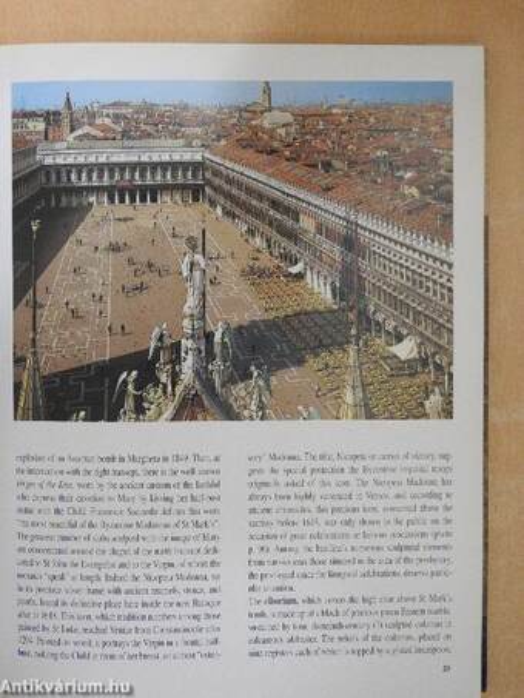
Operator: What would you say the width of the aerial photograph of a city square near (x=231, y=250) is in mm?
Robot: Approx. 155 millimeters
